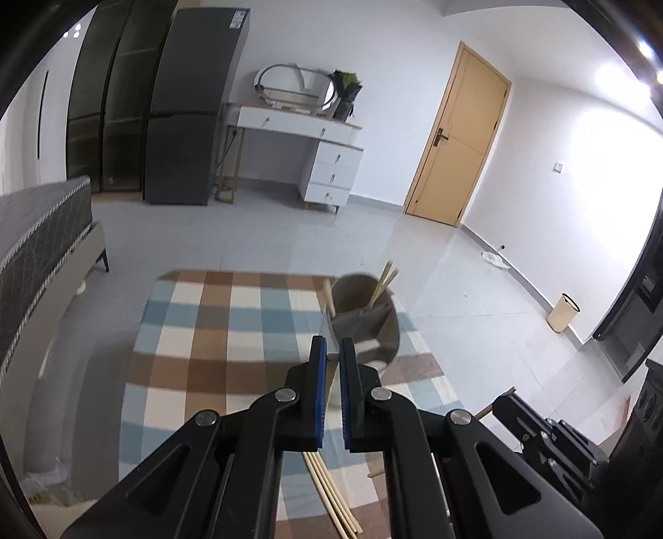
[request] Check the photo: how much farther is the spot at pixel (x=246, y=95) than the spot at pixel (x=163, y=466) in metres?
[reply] 1.48
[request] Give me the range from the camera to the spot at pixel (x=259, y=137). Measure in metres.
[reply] 1.80
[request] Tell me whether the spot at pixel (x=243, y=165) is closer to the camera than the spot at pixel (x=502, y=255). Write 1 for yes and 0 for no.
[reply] 1
